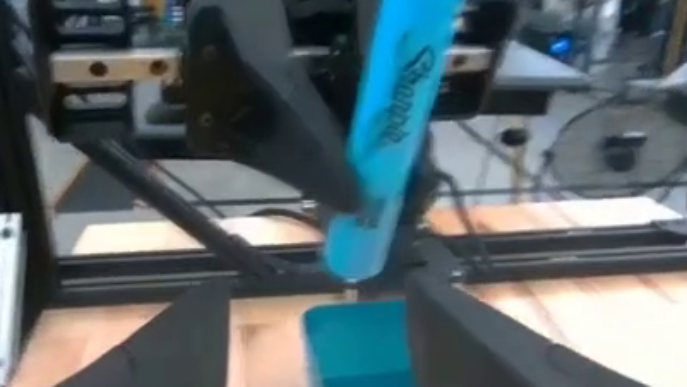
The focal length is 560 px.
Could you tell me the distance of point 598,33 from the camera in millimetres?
4552

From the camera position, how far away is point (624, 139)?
2577mm

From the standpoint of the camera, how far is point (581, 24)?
4.591 meters

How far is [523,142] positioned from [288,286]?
33.51 inches

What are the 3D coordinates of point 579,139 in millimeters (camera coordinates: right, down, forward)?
(1029, -237, 2608)

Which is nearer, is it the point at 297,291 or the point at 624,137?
the point at 297,291

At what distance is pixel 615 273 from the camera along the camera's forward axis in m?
0.628

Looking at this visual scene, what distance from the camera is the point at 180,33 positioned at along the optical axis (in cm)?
18.6

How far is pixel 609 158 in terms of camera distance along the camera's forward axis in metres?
2.607

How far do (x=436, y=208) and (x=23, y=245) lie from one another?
49.1 centimetres

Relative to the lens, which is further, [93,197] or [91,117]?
[93,197]

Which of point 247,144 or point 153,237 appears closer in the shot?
point 247,144

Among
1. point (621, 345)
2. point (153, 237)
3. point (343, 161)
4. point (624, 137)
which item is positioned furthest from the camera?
point (624, 137)

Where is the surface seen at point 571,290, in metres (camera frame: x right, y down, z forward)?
(0.229, 0.099, 0.597)

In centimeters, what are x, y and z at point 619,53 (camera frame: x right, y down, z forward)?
(206.2, -105.6, 451.5)

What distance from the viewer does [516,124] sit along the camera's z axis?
1260 millimetres

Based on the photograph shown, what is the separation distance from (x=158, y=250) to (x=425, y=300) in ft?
1.803

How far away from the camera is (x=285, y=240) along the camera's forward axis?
2.145 ft

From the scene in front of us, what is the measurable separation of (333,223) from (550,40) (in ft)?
16.394

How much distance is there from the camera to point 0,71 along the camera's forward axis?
425 mm

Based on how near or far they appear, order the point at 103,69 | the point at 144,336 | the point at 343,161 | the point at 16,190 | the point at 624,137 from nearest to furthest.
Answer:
the point at 144,336, the point at 343,161, the point at 103,69, the point at 16,190, the point at 624,137

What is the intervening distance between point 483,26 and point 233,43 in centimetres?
11.3

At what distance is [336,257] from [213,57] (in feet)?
0.242
